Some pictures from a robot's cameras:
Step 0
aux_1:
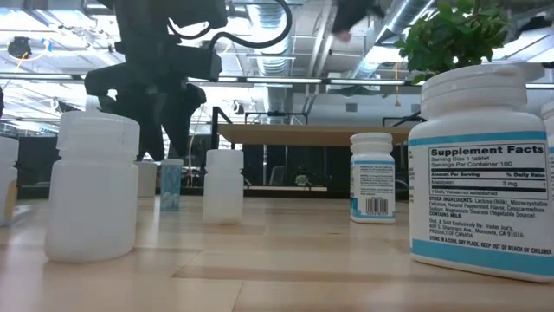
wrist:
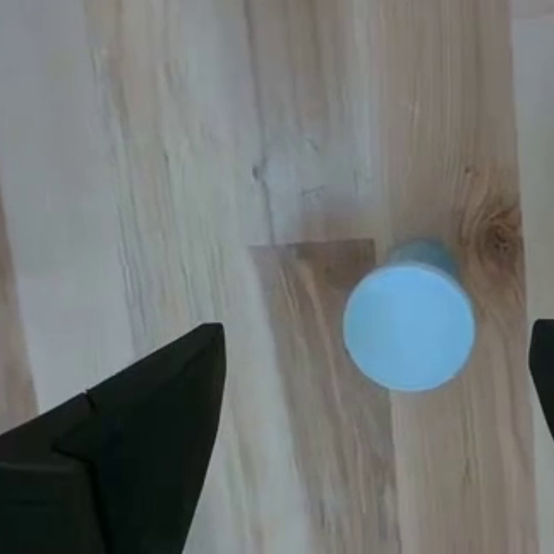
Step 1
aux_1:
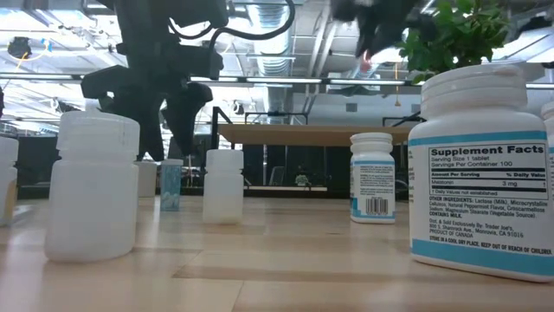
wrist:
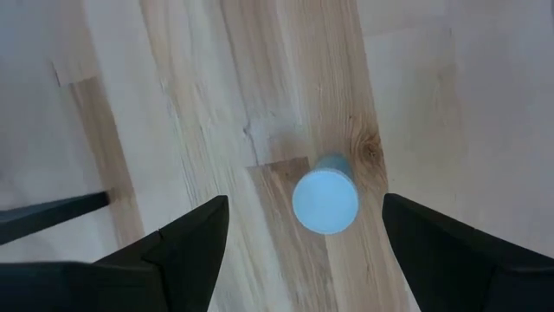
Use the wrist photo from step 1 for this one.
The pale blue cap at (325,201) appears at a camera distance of 11.1 cm.
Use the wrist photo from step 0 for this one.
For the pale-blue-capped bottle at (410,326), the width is 2.6 cm.
